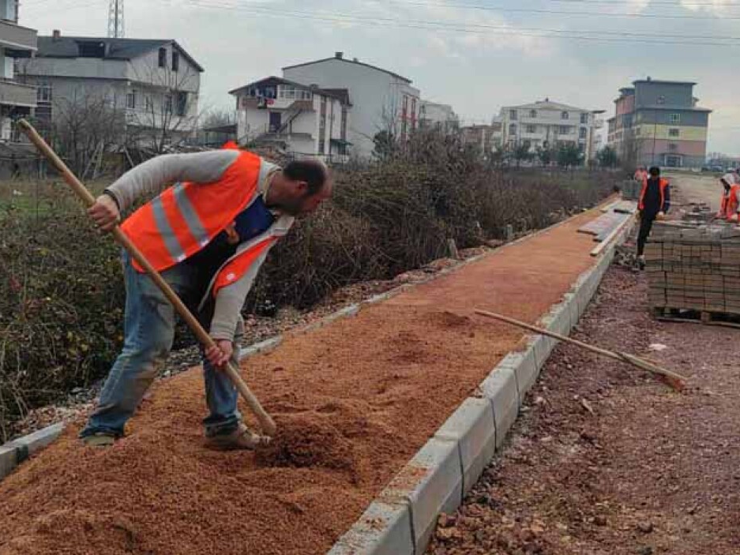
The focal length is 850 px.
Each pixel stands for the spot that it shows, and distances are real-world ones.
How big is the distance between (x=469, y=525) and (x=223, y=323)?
1478mm

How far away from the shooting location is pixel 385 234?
40.4 feet

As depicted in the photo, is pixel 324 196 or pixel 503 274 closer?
pixel 324 196

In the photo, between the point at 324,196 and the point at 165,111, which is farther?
the point at 165,111

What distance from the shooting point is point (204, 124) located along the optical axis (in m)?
18.7

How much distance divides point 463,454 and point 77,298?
344 centimetres

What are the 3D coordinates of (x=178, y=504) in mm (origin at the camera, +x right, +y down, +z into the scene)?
(-733, 875, 3309)

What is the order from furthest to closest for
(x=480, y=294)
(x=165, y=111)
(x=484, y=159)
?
(x=484, y=159) > (x=165, y=111) > (x=480, y=294)

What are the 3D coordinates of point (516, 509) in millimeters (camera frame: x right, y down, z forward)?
(745, 1184, 4288)

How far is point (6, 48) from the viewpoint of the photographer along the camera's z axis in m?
42.3

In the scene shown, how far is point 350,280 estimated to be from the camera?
1071 centimetres

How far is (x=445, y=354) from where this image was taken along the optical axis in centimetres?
608

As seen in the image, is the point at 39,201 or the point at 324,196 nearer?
the point at 324,196

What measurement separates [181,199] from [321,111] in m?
49.3

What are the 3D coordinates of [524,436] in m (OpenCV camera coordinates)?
(1.00, 1.03, 5.43)

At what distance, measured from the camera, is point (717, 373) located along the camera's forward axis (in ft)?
23.2

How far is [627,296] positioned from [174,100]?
31.5 feet

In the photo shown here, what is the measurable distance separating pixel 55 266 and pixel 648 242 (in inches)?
254

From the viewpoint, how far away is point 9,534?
3109 millimetres

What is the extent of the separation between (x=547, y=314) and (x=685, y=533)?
405cm

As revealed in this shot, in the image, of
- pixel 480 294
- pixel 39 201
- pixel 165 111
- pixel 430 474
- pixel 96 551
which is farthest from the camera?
pixel 165 111

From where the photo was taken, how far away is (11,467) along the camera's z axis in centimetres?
395

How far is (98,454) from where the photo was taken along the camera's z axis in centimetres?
361
